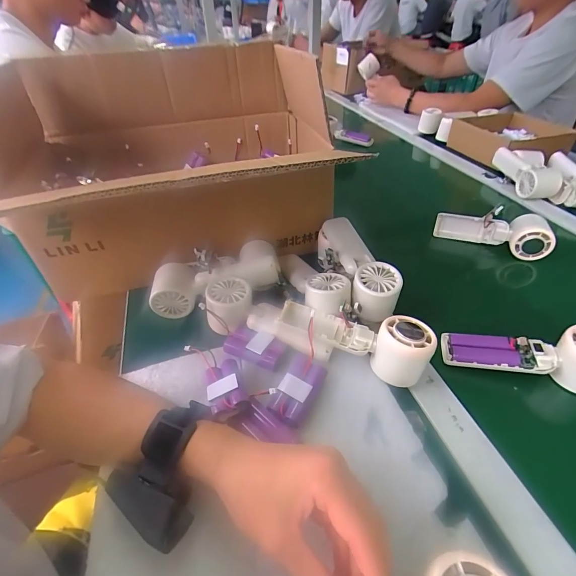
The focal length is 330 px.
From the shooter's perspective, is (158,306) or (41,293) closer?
(158,306)

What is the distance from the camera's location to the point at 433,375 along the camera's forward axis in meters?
0.362

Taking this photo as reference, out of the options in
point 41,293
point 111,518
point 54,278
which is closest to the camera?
point 111,518

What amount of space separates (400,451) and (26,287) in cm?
244.7

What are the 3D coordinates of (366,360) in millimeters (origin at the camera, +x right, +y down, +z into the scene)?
(87, 80, 366)

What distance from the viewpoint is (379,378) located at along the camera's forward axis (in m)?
0.349

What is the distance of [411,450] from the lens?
0.973 ft

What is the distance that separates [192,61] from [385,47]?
1282 millimetres

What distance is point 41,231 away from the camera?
39.2 cm

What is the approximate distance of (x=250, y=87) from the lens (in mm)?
581

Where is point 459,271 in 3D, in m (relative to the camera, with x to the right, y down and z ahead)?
(0.314, -0.031, 0.602)

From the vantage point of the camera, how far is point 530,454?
511 mm

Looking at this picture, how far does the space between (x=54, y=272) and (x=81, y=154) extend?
0.758ft

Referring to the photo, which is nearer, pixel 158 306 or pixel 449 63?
pixel 158 306

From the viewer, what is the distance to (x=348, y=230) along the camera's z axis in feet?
1.512

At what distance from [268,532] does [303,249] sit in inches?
15.02

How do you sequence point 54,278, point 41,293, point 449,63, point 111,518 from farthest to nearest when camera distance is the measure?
1. point 41,293
2. point 449,63
3. point 54,278
4. point 111,518

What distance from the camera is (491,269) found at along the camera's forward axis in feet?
1.858

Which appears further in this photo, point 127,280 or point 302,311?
point 127,280

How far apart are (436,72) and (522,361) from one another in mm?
1502

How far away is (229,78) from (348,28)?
197.9cm

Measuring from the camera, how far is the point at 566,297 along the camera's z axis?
0.651m

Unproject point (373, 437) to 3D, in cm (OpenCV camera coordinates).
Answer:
(7.9, 13.8, 30.4)
